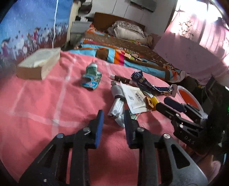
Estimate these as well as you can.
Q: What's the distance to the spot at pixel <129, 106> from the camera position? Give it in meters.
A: Around 0.135 m.
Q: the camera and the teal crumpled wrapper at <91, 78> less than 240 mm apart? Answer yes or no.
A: Yes.
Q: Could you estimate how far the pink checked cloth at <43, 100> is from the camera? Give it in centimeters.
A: Around 11.0 cm.
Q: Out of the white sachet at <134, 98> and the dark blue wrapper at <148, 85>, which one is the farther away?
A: The dark blue wrapper.
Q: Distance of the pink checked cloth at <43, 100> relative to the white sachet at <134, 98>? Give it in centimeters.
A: Around 16.2 cm.
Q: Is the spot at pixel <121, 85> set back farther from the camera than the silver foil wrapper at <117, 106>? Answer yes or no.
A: Yes.
